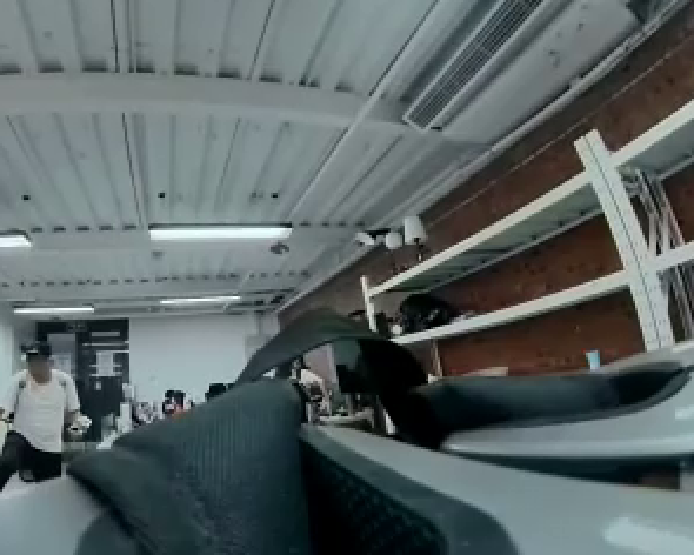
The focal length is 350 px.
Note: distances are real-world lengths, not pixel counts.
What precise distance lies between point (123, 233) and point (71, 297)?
1905 mm

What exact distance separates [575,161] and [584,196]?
24.89 inches

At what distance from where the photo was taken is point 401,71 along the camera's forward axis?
2.029m

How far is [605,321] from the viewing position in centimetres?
196.1

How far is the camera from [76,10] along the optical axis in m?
1.054

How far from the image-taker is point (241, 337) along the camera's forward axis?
215.61 inches

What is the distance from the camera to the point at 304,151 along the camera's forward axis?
8.811ft

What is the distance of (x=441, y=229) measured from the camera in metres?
3.228

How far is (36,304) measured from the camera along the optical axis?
3.782m

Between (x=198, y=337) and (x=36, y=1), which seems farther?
(x=198, y=337)

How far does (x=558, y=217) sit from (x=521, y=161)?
727 mm

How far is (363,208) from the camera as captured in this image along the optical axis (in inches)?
156.81

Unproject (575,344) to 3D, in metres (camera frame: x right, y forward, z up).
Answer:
(1.460, 2.140, -0.436)

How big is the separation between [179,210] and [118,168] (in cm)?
91.5

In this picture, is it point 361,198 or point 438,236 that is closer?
point 438,236

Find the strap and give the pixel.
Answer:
(231, 523)

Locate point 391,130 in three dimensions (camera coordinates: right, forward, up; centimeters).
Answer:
(32.3, 229.8, 98.7)
